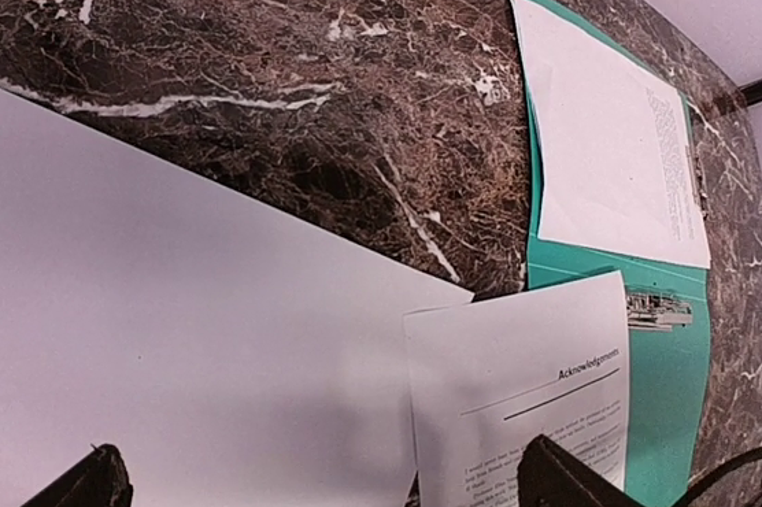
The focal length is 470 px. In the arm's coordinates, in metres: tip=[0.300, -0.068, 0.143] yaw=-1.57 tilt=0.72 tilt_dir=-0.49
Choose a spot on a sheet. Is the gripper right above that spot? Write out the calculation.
Sheet: at (89, 295)
Spot straight below the gripper: (218, 391)
Error right in the picture ≈ -0.062 m
Error up in the picture ≈ 0.044 m
Picture right, in the arm's axes = (cos(yaw), sin(yaw)) = (cos(-1.57), sin(-1.57)) = (0.001, -1.000)
Picture up, in the arm's axes = (-sin(yaw), cos(yaw)) = (1.000, 0.001)
Move = error right × picture right + error up × picture up = -0.062 × (0.001, -1.000) + 0.044 × (1.000, 0.001) = (0.044, 0.062) m
New position = tip + move = (0.300, -0.068) + (0.044, 0.062) = (0.344, -0.006) m
Length of the move = √(0.044² + 0.062²) = 0.076 m
Lined up (within 0.02 m)? 0.076 ≥ 0.02, so no
